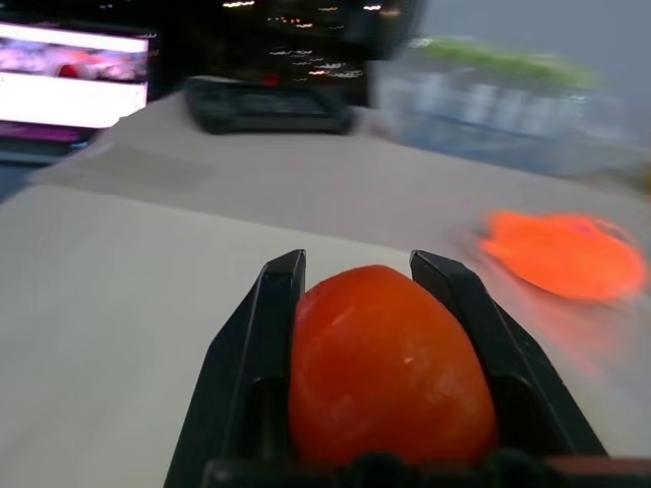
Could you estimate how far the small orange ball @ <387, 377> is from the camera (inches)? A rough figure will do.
2 in.
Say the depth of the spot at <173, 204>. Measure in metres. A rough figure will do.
0.31 m.
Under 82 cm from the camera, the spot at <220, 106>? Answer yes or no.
Yes.
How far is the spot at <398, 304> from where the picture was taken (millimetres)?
65 mm.
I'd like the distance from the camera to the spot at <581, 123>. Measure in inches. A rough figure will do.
18 in.
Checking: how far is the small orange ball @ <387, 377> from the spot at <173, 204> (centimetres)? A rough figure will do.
28 cm.
